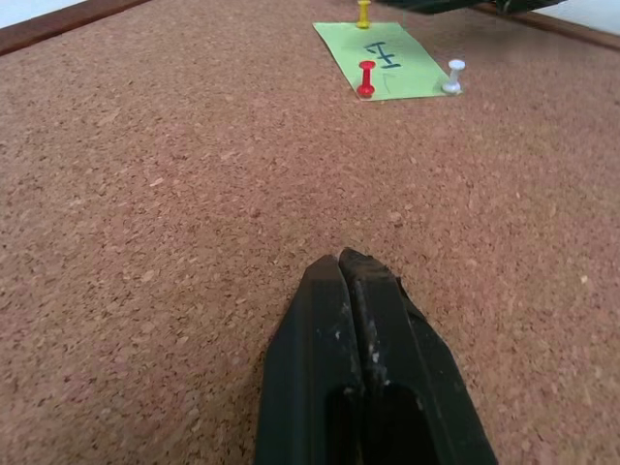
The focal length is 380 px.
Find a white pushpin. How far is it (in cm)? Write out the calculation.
Location: (457, 65)
Edges: (450, 93), (456, 59)
Apparent span = sqrt((456 - 450)^2 + (93 - 59)^2) = 35 px
Actual span ≈ 1.4 cm
Depth = focal length * actual span / apparent span = 380 * 1.4 / 35 = 15.2 cm
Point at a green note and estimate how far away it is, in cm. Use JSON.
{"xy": [405, 73], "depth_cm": 18.0}
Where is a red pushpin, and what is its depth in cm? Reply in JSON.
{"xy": [364, 91], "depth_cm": 16.2}
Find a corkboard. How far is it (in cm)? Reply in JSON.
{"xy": [192, 150], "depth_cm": 13.4}
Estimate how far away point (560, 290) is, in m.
0.108
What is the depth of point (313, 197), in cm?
12.4
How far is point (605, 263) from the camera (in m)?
0.116
